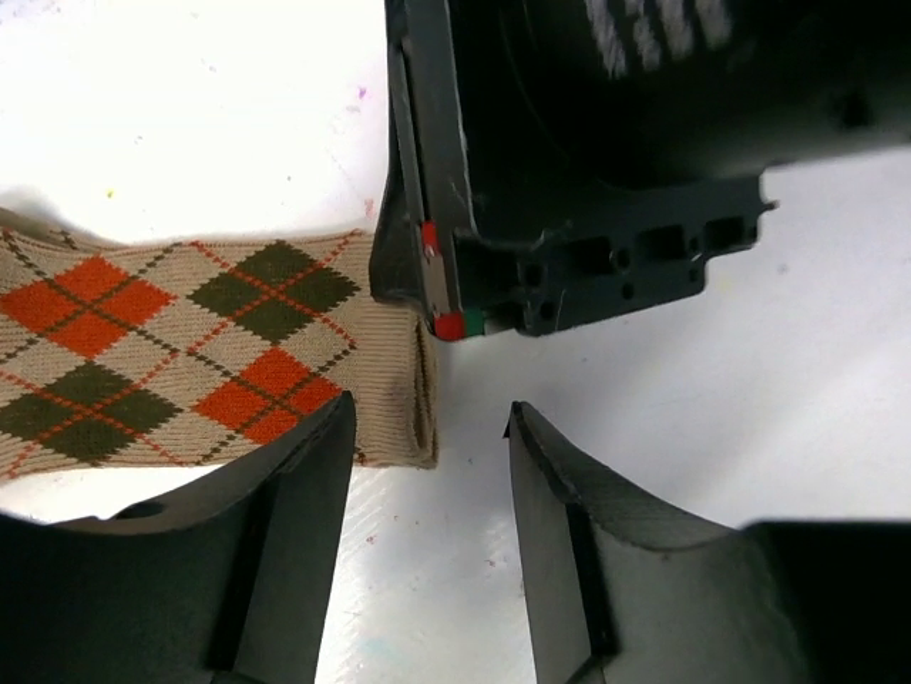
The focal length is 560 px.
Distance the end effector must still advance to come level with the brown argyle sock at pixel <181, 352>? 3.7 centimeters
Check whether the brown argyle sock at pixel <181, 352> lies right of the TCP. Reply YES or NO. NO
